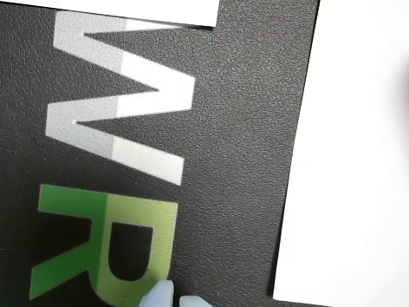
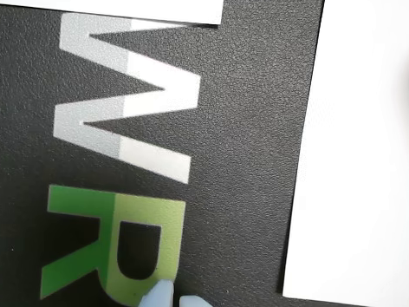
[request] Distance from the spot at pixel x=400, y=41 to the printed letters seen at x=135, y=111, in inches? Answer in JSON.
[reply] {"estimate_in": 3.3}
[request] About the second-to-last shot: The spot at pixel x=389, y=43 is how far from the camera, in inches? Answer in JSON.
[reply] {"estimate_in": 4.0}
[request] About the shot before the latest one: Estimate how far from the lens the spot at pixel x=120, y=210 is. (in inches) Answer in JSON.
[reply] {"estimate_in": 3.8}
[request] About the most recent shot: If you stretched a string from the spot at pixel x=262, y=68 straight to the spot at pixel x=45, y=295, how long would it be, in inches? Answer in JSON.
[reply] {"estimate_in": 3.9}
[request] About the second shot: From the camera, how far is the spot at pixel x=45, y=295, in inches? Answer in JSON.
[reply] {"estimate_in": 3.6}
